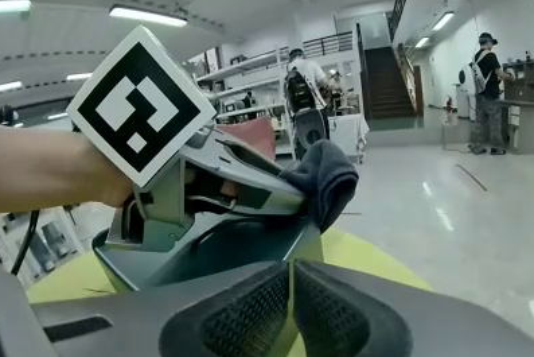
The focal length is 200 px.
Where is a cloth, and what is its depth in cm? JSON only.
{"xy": [331, 177], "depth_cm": 19.0}
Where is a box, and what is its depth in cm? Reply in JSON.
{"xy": [205, 251], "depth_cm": 17.6}
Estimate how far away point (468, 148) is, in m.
2.606
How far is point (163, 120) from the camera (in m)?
0.106
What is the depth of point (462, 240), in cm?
105.3
